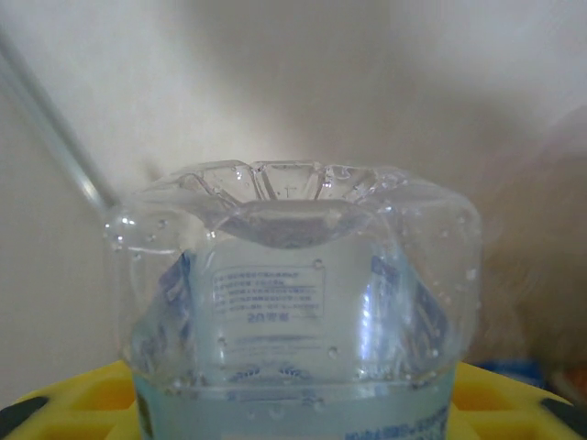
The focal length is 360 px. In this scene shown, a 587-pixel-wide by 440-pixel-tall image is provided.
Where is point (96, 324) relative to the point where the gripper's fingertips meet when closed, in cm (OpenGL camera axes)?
(-42.9, -18.4, -68.8)

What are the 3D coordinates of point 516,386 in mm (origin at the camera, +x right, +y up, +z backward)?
(44, -32, -70)

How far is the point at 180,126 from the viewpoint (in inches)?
20.87

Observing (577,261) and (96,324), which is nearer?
(577,261)

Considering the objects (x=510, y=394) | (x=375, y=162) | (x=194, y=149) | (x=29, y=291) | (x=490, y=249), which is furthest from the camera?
(x=29, y=291)

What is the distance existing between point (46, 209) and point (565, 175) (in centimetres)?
83.3

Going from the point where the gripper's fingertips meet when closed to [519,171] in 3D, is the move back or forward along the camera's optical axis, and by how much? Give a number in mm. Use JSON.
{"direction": "forward", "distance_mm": 224}

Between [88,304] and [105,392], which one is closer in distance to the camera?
[105,392]

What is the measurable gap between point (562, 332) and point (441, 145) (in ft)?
0.757

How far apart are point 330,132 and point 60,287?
651mm

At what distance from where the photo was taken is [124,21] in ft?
1.522

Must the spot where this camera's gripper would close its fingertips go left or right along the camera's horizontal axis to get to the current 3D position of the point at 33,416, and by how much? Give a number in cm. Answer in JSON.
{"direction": "left", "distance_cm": 4.3}

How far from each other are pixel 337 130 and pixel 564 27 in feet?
0.680

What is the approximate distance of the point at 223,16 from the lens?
0.386m

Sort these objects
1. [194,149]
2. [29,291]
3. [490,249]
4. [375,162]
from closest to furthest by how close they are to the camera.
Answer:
[490,249] → [375,162] → [194,149] → [29,291]

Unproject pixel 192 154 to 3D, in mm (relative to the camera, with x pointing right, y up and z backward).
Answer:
(-156, 106, -555)

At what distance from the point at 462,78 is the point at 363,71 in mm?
90

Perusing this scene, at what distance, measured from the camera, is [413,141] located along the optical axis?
14.41 inches

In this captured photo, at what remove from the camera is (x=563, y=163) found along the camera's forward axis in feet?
0.995

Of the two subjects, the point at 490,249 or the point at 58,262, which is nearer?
the point at 490,249

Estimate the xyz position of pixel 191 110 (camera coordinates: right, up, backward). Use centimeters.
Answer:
(-14.1, 15.6, -49.7)

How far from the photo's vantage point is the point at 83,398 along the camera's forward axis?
6.4cm

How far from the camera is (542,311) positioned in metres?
0.364

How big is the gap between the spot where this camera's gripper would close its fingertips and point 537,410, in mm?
52

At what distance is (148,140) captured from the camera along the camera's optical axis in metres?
0.592

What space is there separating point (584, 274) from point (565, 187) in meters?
0.095

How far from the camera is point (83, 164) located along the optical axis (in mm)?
748
